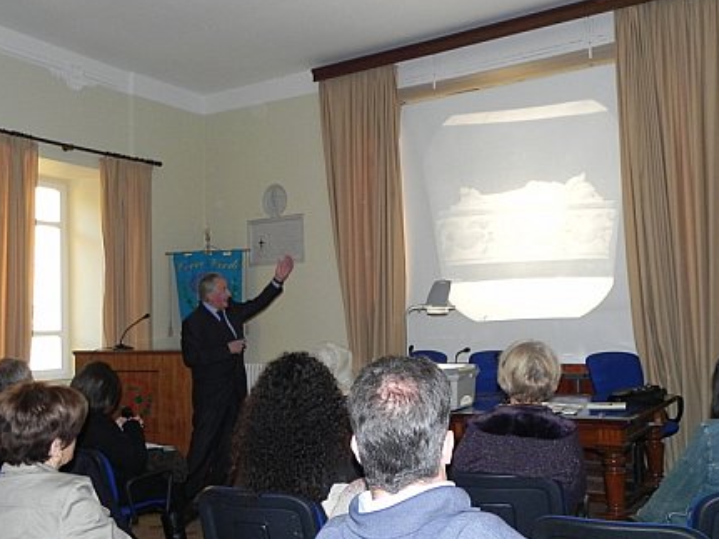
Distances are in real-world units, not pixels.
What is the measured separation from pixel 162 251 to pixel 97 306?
0.83m

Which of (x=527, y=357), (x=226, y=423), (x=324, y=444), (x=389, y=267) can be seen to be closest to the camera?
(x=324, y=444)

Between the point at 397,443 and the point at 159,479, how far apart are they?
2872mm

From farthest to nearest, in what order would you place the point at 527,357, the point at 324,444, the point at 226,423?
1. the point at 226,423
2. the point at 527,357
3. the point at 324,444

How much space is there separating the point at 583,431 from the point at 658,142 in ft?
8.62

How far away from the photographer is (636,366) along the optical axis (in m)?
5.44

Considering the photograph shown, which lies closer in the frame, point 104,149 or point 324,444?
point 324,444

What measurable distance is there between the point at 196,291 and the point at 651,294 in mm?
4071

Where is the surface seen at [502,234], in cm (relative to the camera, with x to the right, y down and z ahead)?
(117, -28, 631)

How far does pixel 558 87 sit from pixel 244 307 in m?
2.96

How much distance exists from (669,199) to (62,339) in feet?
17.6

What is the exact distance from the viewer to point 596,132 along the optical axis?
232 inches

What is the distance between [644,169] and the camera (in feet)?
18.3

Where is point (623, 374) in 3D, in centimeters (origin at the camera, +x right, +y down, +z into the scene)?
(186, 74, 543)

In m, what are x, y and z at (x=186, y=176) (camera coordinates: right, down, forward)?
(-1.74, -0.93, 7.84)

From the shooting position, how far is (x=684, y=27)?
215 inches

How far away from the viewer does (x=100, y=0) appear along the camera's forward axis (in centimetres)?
572

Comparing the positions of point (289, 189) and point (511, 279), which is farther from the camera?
point (289, 189)

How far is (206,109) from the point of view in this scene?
8.09 metres

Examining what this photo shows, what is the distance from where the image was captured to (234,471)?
2.60m

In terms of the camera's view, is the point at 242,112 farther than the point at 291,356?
Yes

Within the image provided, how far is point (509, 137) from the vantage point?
6.30m

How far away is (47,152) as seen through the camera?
21.3 feet
